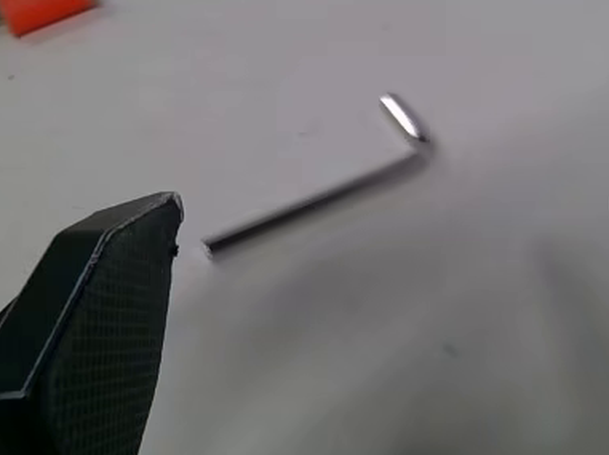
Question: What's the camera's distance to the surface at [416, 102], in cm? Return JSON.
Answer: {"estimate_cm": 18.0}

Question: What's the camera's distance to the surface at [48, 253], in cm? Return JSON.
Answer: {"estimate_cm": 7.4}

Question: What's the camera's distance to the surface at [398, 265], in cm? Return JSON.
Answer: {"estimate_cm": 14.5}

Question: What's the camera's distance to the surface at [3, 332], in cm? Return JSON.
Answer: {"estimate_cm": 6.4}

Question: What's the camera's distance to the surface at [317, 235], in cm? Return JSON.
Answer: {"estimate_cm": 15.2}

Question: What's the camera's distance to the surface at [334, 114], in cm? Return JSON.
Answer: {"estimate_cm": 17.8}

